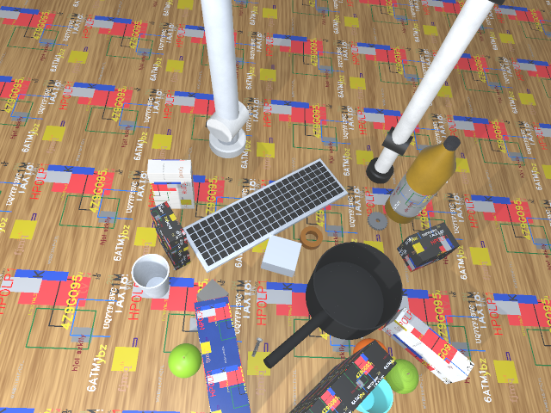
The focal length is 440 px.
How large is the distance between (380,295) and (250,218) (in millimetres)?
372

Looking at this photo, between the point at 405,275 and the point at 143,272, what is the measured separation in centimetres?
63.5

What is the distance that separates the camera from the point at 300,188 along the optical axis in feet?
3.859

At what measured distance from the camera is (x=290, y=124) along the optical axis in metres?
1.298

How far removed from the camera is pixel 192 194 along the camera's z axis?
1.065m

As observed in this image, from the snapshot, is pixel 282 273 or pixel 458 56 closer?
pixel 458 56

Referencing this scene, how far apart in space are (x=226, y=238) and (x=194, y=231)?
0.269 feet

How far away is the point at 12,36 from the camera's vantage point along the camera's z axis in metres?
1.338

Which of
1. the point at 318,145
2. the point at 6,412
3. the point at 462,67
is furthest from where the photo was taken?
the point at 462,67

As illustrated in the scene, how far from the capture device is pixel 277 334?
100.5cm

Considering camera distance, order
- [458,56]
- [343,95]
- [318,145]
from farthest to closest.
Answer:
1. [343,95]
2. [318,145]
3. [458,56]

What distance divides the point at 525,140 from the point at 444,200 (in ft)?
1.269

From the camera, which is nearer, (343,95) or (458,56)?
(458,56)

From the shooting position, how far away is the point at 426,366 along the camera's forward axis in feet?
3.294

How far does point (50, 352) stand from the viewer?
934 millimetres

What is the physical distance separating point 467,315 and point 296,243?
45.5 cm

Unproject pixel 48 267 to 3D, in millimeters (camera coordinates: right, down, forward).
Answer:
(-525, 141, 1019)

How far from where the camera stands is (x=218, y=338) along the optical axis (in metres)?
0.716

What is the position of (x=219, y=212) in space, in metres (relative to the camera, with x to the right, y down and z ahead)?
(-0.141, 0.014, 1.117)

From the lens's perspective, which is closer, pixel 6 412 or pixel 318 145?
pixel 6 412

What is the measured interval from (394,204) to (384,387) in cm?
45.0

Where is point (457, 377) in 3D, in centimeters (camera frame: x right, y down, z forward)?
(38.7, 36.3, 93.4)

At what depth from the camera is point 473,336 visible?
3.459 feet
